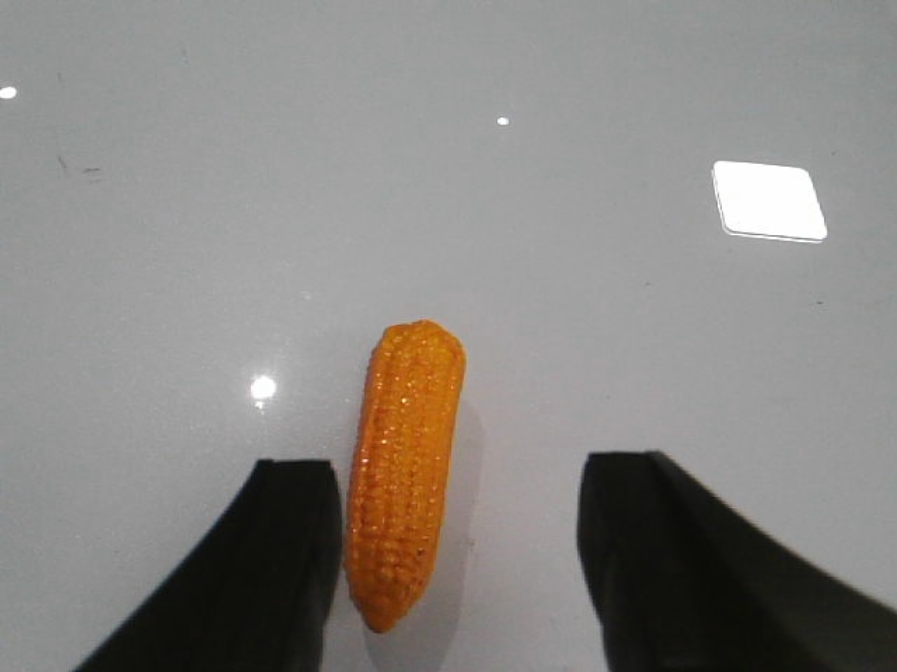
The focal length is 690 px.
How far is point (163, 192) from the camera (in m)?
0.421
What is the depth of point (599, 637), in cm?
28.6
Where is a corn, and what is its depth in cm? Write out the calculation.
Pixel: (415, 371)
Opposite edges: (377, 632), (422, 321)
Size in the image = √((422 - 377)² + (632 - 321)²) = 314 px
True size ≈ 13.4 cm
Depth = focal length × true size / size in the image = 690 × 13.4 / 314 = 29.4 cm
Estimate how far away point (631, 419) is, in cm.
34.6
